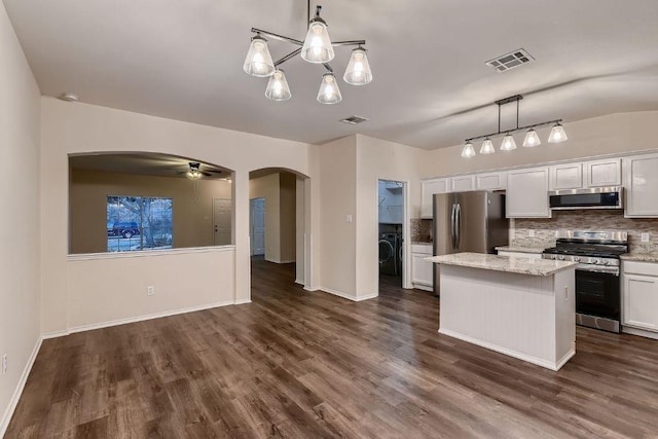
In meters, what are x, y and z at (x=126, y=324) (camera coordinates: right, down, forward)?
(-2.45, 1.27, 3.90)

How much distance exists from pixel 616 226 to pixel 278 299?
4695mm

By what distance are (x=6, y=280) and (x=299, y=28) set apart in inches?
101

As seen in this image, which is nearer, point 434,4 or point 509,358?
point 434,4

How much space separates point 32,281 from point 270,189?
21.2 ft

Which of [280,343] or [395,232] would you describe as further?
[395,232]

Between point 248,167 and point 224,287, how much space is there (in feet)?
6.03

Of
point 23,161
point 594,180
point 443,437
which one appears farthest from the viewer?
point 594,180

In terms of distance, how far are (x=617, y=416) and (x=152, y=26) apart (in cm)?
401

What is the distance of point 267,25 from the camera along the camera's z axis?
2191mm

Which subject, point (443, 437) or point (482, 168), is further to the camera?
point (482, 168)

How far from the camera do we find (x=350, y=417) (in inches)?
82.6

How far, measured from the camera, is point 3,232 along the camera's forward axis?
2027 millimetres

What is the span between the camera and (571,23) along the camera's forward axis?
214 cm

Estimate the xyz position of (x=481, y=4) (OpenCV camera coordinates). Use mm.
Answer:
(936, -1318, 1974)

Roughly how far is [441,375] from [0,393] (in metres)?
3.01

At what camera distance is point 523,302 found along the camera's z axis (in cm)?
294

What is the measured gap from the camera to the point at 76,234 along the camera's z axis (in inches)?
306

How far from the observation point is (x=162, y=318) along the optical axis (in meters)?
4.15

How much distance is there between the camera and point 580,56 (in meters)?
2.55

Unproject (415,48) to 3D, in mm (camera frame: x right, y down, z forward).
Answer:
(670, -1316, 2482)

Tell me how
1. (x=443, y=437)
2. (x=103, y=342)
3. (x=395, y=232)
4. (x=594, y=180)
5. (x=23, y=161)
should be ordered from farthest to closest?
1. (x=395, y=232)
2. (x=594, y=180)
3. (x=103, y=342)
4. (x=23, y=161)
5. (x=443, y=437)

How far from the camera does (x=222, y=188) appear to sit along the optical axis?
9.80m
